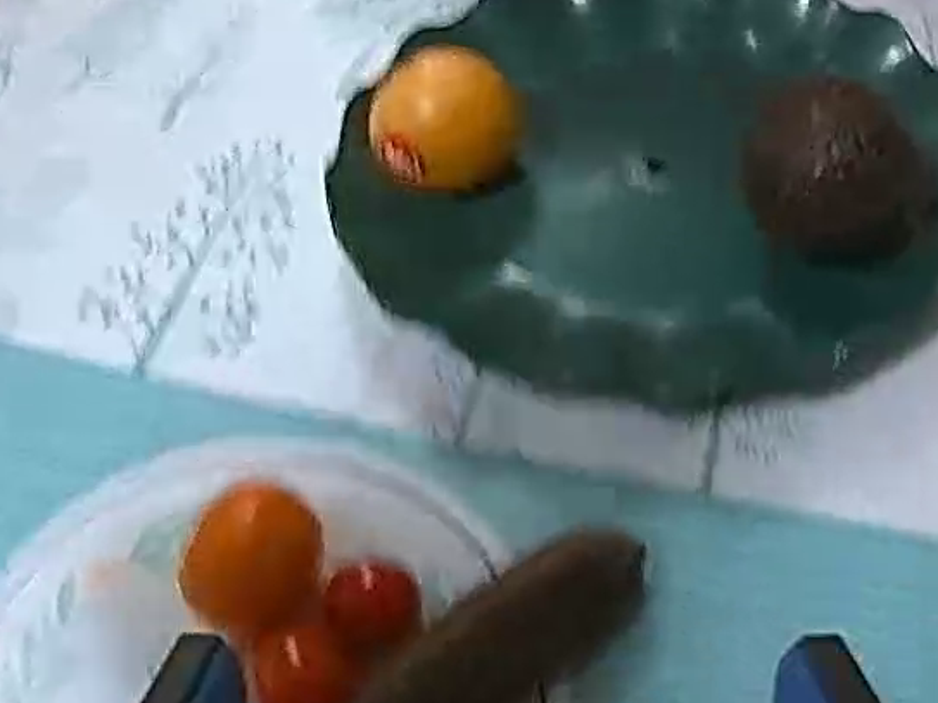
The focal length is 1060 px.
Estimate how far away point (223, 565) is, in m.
0.274
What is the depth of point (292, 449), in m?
0.341
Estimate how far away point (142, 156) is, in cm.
44.9
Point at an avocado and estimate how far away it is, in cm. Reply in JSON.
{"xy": [835, 175], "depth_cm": 31.6}
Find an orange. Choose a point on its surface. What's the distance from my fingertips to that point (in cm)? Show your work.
Where the fingertips would meet: at (517, 667), depth ≈ 12.9 cm
Orange: at (441, 111), depth ≈ 36.7 cm
Forward = object depth − fingertip depth = 36.7 − 12.9 = 23.8 cm
Right of the fingertips ≈ -2.5 cm
Down from the fingertips ≈ -13.1 cm
Distance = √(forward² + right² + down²) = √(23.8² + (-2.5)² + (-13.1)²) = 27.3 cm
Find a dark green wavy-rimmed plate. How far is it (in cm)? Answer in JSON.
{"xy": [614, 268], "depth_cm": 36.3}
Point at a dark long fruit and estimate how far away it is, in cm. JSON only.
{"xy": [519, 634], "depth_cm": 26.3}
